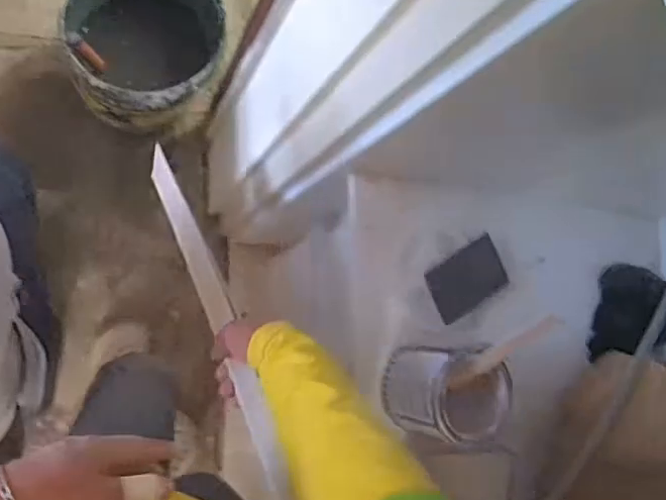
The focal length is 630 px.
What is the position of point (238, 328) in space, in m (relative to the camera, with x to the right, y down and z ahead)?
(-0.097, 0.081, 0.638)

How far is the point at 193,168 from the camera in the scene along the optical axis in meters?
1.38

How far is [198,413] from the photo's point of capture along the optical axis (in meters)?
1.30

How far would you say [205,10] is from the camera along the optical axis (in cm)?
122.6

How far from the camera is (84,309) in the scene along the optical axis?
48.39 inches

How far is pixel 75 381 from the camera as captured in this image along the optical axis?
119.0 cm

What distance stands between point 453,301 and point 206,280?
0.30m

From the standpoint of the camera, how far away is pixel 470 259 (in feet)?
2.51

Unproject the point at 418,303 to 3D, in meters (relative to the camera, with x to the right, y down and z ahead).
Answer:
(0.102, 0.059, 0.734)

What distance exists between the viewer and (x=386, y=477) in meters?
0.44

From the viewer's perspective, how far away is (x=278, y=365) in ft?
1.81

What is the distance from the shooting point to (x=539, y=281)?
0.81 meters

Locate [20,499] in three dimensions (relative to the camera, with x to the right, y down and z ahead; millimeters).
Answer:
(-199, 165, 350)
